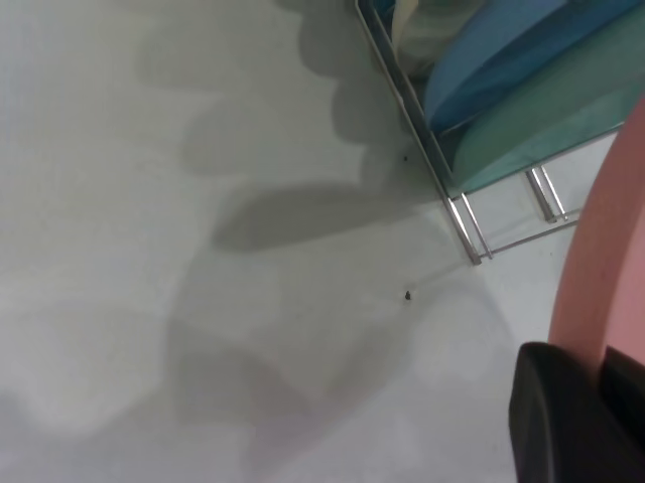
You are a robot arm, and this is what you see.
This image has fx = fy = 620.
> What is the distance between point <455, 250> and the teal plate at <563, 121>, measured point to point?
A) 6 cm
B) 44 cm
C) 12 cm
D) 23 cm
C
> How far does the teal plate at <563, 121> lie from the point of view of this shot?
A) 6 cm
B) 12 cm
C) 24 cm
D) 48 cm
C
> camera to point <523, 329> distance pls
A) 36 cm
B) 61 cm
A
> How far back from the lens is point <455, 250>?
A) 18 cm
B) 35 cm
B
